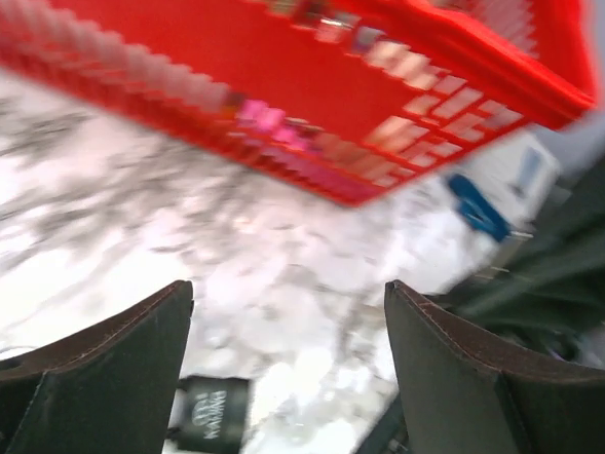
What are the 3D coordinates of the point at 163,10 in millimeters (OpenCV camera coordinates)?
(-83, -129, 242)

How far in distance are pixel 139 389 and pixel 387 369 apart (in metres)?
0.331

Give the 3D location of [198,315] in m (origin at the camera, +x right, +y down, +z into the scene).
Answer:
(-0.086, 0.074, 0.333)

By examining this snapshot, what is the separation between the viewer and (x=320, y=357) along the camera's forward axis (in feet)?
1.198

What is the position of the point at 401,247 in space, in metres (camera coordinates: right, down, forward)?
(0.112, 0.023, 0.455)

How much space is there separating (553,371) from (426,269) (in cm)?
40.8

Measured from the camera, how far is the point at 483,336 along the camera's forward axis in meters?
0.091

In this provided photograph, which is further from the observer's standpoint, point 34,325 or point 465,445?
point 34,325

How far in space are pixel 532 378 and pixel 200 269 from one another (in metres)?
0.316

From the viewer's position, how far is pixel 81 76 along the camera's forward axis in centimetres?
31.9

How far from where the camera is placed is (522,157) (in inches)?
22.82

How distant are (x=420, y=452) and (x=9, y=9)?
0.344 m

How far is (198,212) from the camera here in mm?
367

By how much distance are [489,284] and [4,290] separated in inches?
12.41

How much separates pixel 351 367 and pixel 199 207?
205mm

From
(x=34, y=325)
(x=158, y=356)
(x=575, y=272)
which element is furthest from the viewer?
(x=34, y=325)

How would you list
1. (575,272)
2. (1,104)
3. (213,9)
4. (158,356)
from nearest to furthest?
(158,356) → (575,272) → (213,9) → (1,104)

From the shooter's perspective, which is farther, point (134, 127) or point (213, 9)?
point (134, 127)

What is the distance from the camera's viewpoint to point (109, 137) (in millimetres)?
357

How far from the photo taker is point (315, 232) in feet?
1.356

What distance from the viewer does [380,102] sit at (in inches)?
10.79

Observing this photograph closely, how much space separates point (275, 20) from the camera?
0.760ft

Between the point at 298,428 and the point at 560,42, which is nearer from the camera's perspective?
the point at 560,42
